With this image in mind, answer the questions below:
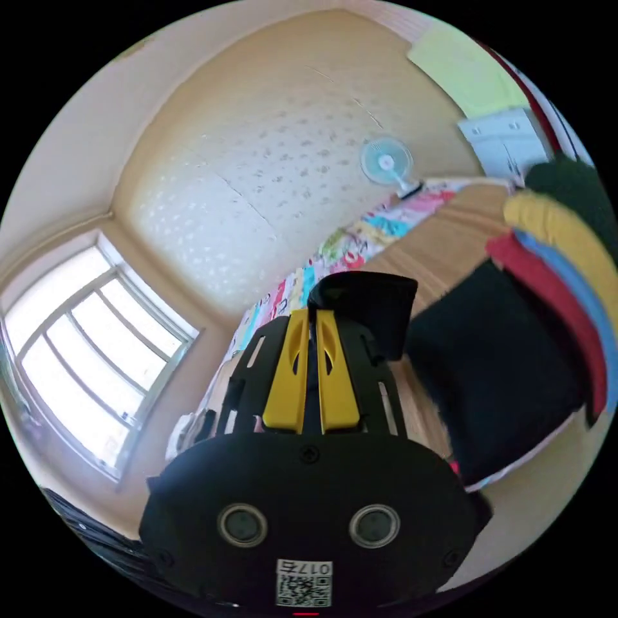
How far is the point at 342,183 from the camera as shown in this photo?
1239 mm

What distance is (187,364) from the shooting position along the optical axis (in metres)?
1.688

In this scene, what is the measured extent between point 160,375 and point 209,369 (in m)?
0.576

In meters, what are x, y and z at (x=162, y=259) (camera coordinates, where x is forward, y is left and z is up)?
(1.756, 1.791, 0.684)

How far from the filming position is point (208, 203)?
1.417 m

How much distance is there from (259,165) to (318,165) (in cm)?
50.8

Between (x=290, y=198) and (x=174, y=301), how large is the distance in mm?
1764

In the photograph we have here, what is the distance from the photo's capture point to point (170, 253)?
67.73 inches

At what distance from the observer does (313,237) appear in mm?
1563

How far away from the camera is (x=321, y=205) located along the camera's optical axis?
1.375 metres

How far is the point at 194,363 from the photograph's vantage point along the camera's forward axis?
1.759m

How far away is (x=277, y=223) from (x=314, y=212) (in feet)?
1.168

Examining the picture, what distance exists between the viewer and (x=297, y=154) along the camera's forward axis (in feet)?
3.708

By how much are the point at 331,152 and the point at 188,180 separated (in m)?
1.388

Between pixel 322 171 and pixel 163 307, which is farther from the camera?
pixel 163 307

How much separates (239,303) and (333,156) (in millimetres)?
1824

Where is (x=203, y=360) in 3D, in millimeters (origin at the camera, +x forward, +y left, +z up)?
(1872, 1203, -546)

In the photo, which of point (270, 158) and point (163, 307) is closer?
point (270, 158)

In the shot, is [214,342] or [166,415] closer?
[166,415]

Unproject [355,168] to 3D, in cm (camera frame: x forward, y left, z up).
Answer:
(115.3, -39.8, 118.9)

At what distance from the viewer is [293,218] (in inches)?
58.15
